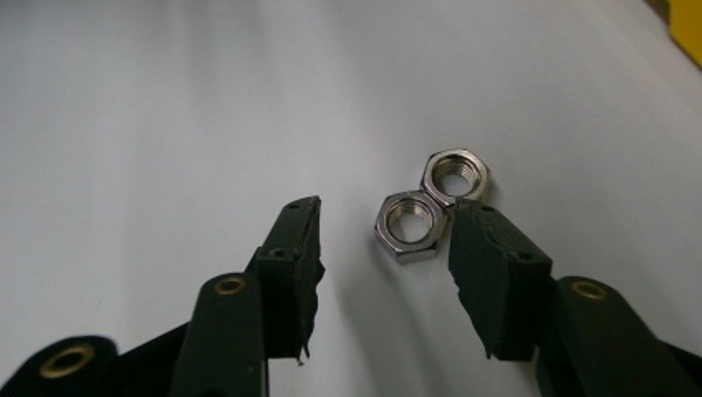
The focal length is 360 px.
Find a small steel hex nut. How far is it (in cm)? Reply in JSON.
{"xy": [411, 202], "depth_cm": 11.6}
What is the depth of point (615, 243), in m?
0.114
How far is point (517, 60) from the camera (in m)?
0.147
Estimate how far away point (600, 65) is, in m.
0.140
